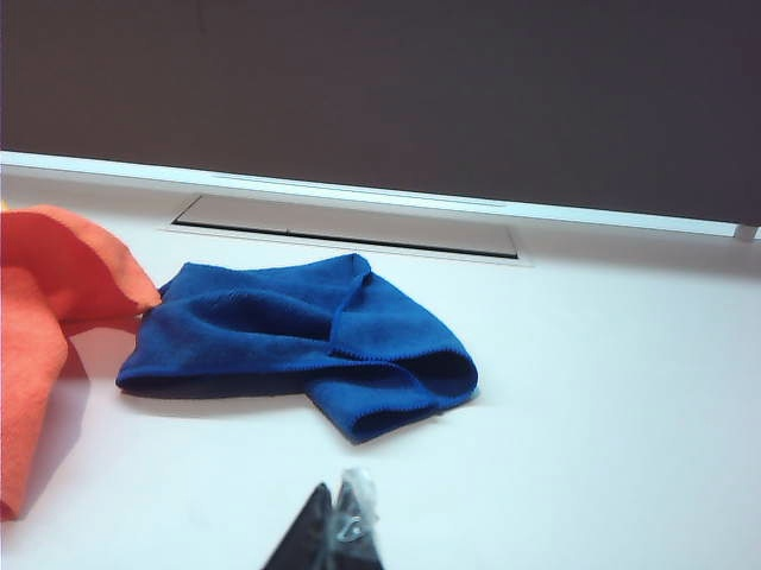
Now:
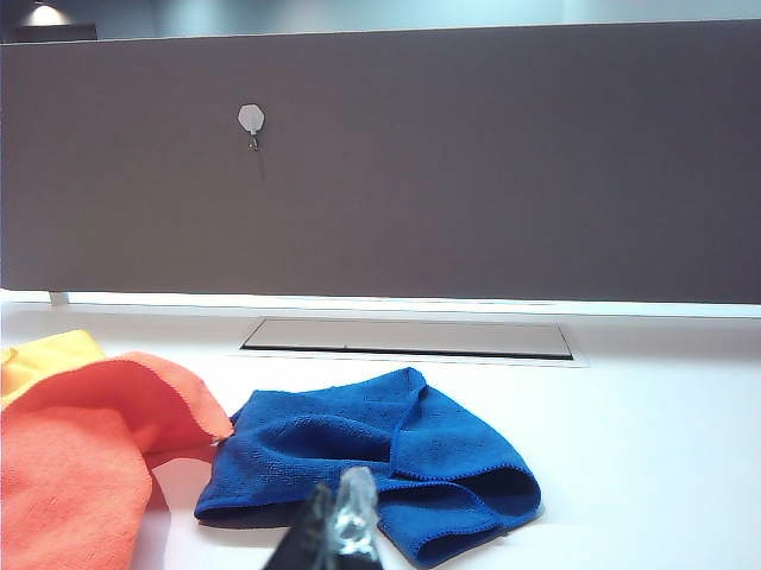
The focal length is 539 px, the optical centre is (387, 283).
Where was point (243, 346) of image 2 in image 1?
[174, 221]
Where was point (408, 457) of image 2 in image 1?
[348, 338]
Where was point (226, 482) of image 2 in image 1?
[152, 351]
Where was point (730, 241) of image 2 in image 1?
[683, 154]
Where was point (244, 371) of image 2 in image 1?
[175, 244]
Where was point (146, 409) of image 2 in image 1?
[61, 271]
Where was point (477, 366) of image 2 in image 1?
[422, 258]
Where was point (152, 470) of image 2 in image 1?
[69, 338]
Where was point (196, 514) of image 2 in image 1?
[118, 382]
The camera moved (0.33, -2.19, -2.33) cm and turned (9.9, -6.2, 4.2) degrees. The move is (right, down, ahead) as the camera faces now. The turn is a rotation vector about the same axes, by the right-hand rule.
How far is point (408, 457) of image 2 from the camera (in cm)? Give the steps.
In image 1: (348, 338)
Lens distortion: small
Without the rotation = (348, 338) rotated by (-9.9, 6.2, -4.2) degrees = (414, 435)
Parallax in y = 435 - 457 = -22 px
Pixels from centre = 435 - 283 = 152 px
Depth = (focal length * move down - pixels from centre * move ahead) / parallax = (539 * (-2.19) - 152 * (-2.33)) / (-22) = (-1180.41 - (-354.16)) / (-22) = -826.25 / (-22) = 37.6 cm
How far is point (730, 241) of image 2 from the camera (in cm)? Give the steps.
In image 1: (683, 154)
Lens distortion: small
Without the rotation = (683, 154) rotated by (-9.9, 6.2, -4.2) degrees = (746, 220)
Parallax in y = 220 - 241 = -21 px
Pixels from centre = 220 - 283 = -63 px
Depth = (focal length * move down - pixels from centre * move ahead) / parallax = (539 * (-2.19) - (-63) * (-2.33)) / (-21) = (-1180.41 - 146.79) / (-21) = -1327.2 / (-21) = 63.2 cm
